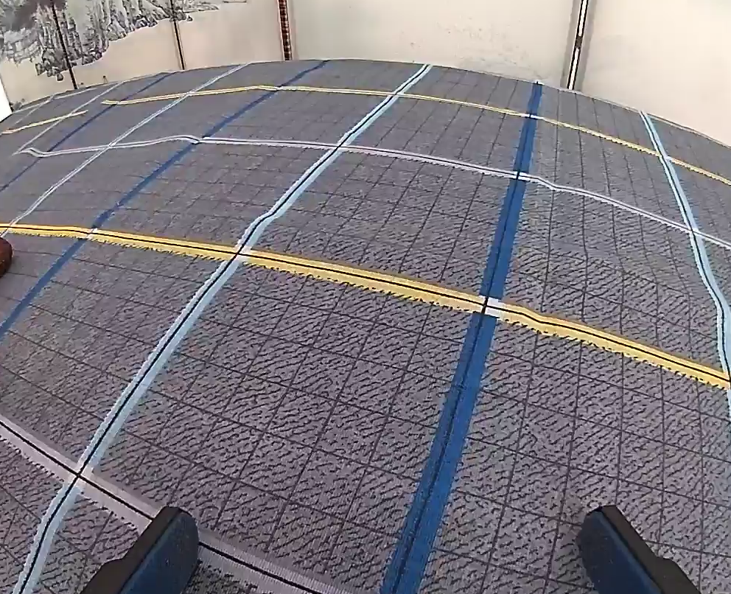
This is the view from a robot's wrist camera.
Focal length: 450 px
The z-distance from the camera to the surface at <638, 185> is 237 mm.
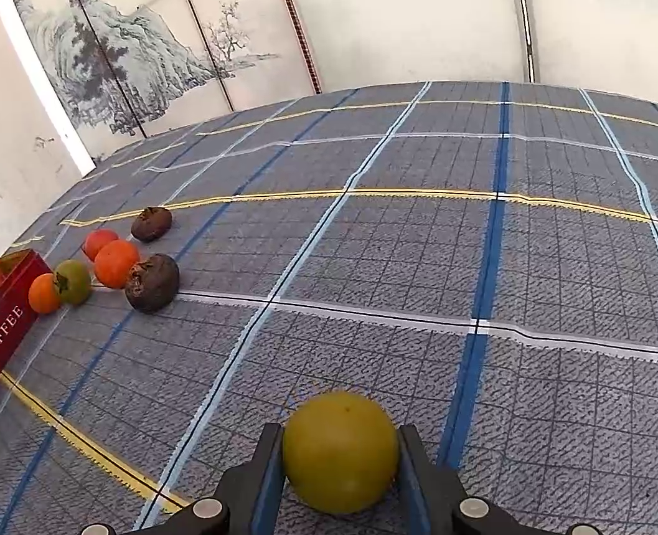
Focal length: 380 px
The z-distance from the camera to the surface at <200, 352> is 186 mm.
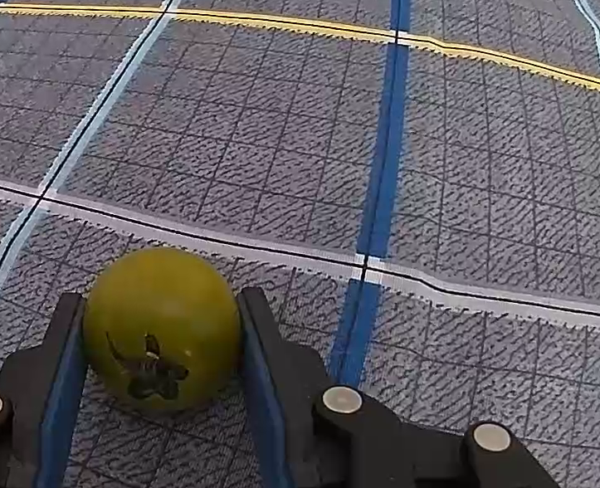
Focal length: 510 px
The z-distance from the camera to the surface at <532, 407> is 121 mm.
